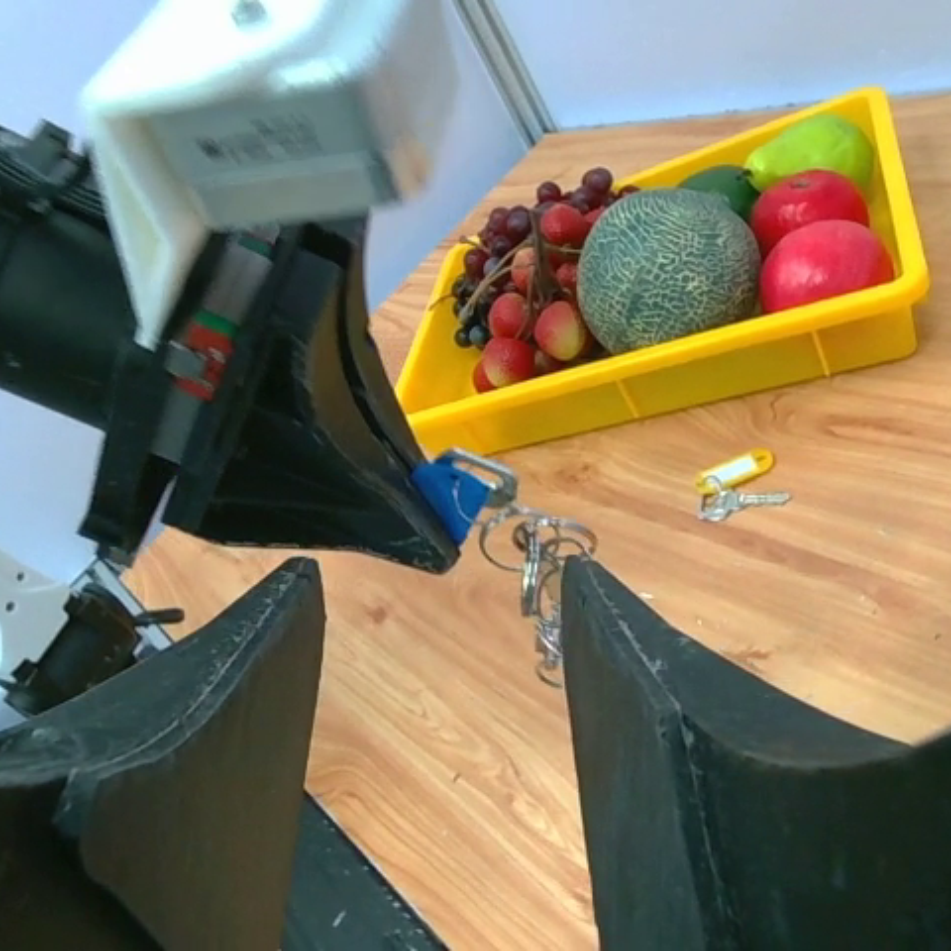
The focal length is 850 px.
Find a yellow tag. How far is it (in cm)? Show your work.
Location: (732, 474)
Endpoints: (699, 487), (773, 456)
Size in pixels = sqrt((773 - 699)^2 + (487 - 456)^2) = 80 px
Actual size ≈ 4.8 cm
Distance from the camera = focal length * actual size / size in pixels = 850 * 4.8 / 80 = 51.0 cm
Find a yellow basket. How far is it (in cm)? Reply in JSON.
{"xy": [848, 331], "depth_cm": 49.5}
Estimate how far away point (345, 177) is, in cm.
13.0
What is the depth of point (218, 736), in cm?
8.2
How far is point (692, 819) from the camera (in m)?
0.066
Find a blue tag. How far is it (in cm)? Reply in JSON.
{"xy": [452, 490], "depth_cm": 23.7}
